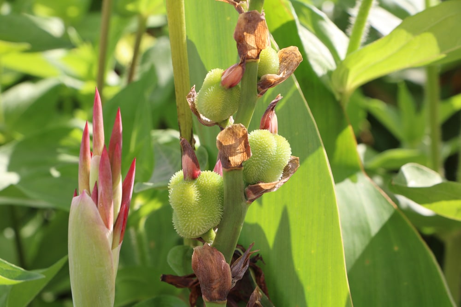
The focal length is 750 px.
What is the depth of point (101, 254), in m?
0.323
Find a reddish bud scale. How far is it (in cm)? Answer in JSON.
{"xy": [105, 190], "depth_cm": 31.7}
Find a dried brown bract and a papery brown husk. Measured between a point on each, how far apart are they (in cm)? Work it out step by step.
Dried brown bract: pixel (211, 273), depth ~ 30.3 cm
Papery brown husk: pixel (272, 186), depth ~ 29.6 cm
Difference across the image ~ 4.3 cm
Depth difference = 30.3 - 29.6 = 0.7 cm
Straight-line distance = sqrt(difference across the image**2 + depth difference**2) = sqrt(4.3**2 + 0.7**2) = 4.4 cm
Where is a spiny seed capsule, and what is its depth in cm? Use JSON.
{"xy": [196, 203], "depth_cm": 30.5}
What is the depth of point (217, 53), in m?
0.407
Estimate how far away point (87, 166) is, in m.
0.326
